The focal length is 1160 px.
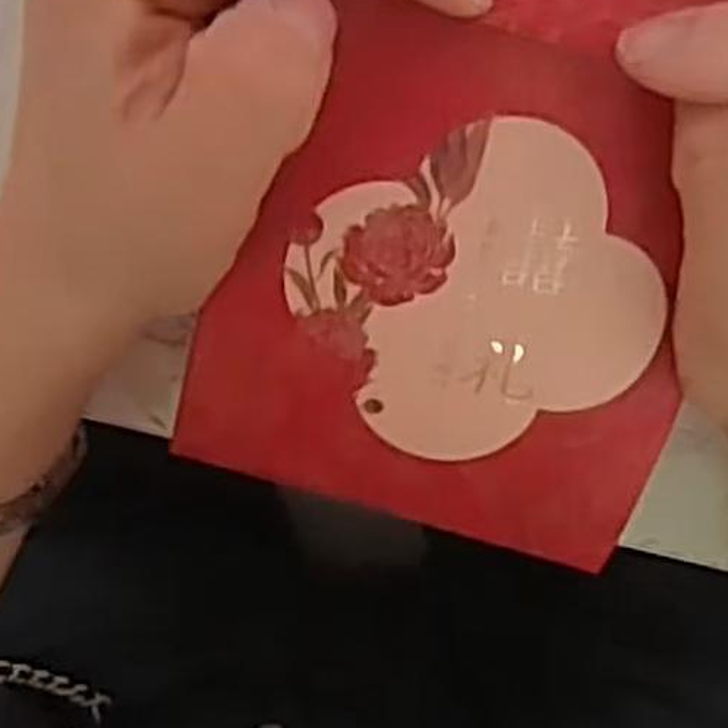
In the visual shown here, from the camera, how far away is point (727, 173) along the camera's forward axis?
0.632 feet

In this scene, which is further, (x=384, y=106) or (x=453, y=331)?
(x=453, y=331)

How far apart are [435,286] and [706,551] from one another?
5.51 inches

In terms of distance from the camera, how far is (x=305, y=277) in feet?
0.739

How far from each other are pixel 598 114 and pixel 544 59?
15 millimetres

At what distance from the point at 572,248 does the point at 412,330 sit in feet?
0.114

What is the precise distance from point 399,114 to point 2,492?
0.436 ft

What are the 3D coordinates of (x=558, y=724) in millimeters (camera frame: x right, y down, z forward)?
(77, 142, 469)

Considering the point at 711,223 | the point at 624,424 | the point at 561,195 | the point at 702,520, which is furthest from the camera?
the point at 702,520

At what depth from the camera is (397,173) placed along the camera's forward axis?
0.709 ft

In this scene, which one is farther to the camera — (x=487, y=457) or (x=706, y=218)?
(x=487, y=457)

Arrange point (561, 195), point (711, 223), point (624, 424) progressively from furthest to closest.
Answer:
point (624, 424) → point (561, 195) → point (711, 223)

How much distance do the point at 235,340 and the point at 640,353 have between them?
0.081 m

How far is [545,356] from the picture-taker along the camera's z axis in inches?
9.23

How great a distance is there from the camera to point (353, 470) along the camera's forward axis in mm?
254

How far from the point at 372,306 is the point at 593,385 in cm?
4.8

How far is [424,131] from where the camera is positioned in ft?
0.698

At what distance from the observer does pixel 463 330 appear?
23.1 centimetres

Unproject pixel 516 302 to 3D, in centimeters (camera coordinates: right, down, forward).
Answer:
(3.0, -1.2, 22.8)

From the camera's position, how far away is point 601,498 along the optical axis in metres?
0.254

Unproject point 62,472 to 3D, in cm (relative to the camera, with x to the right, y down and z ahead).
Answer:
(-7.7, 2.8, 29.6)

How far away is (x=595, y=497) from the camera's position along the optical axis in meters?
0.254

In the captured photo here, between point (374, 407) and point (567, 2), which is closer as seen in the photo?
point (567, 2)
